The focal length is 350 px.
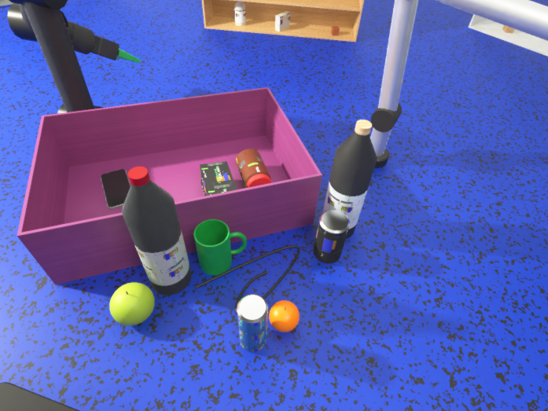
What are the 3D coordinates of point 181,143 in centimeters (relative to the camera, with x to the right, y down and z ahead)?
(-28.2, -19.0, 108.1)

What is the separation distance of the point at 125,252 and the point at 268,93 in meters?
0.59

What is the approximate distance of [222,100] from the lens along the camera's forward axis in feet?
3.35

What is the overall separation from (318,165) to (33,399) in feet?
2.76

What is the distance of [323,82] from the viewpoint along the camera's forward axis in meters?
1.43

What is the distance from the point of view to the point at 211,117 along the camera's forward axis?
3.440 ft

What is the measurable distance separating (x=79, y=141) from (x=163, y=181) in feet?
0.82

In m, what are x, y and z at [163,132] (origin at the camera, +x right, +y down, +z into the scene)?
(-0.321, -0.215, 1.035)

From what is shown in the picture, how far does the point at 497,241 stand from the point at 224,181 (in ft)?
2.33

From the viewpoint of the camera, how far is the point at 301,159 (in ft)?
2.88

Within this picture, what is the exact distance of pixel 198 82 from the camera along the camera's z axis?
54.52 inches

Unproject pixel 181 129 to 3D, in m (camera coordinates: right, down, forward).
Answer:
(-0.274, -0.226, 1.046)

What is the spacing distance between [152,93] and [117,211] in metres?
0.59

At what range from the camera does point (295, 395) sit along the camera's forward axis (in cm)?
63.9

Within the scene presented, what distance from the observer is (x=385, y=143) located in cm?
102.6

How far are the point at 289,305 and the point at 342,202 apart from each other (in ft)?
0.82

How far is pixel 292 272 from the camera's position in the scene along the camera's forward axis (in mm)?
812

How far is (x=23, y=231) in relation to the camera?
0.66 m
